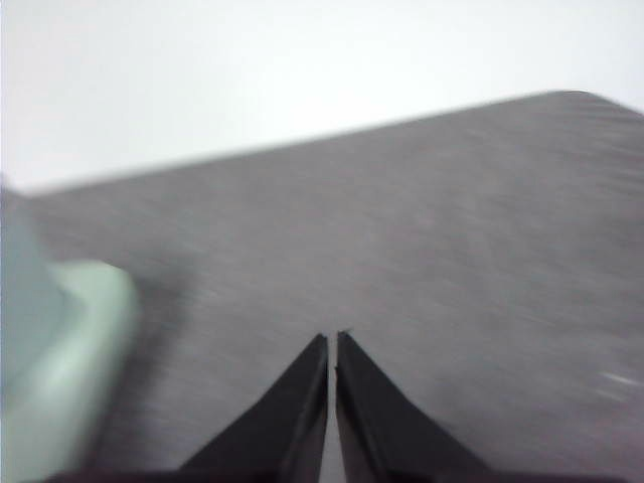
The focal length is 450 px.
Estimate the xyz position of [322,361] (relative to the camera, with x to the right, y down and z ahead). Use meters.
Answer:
(-0.002, 0.028, 0.105)

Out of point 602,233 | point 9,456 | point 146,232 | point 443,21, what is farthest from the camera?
point 443,21

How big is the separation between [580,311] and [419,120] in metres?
0.470

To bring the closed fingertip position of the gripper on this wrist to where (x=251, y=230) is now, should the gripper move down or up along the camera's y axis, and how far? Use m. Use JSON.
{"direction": "up", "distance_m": 0.039}

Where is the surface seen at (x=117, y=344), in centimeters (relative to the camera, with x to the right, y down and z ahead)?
(-14.6, 7.2, 31.2)

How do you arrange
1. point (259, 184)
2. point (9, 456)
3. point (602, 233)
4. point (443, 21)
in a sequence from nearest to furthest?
point (9, 456)
point (602, 233)
point (259, 184)
point (443, 21)

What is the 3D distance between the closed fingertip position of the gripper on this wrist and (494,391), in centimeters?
17.4

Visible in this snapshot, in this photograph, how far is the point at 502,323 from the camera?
304 millimetres

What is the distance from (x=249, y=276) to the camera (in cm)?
40.4

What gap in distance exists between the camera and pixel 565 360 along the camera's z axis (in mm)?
270

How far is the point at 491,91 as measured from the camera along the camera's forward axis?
0.697m

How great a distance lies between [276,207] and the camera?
51.6cm

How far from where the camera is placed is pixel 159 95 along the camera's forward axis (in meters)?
0.664

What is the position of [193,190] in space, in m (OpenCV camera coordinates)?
(-0.181, -0.066, 0.604)

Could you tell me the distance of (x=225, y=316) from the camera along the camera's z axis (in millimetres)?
359

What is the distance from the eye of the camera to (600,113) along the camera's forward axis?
1.996ft

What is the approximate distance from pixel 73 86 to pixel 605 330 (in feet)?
2.319

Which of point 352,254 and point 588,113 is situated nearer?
point 352,254

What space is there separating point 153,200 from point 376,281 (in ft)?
1.189

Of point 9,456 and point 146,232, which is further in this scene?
point 146,232

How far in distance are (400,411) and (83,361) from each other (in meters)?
0.245

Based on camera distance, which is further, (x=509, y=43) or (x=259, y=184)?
(x=509, y=43)

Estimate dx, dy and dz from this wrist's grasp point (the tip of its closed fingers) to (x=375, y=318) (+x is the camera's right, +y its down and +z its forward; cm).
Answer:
(3.2, 2.7, 20.6)

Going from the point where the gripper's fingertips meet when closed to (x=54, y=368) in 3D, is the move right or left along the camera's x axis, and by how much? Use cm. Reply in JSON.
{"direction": "left", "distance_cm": 15.5}

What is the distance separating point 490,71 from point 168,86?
47.5cm

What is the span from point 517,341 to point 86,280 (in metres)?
0.300

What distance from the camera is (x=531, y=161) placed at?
512 mm
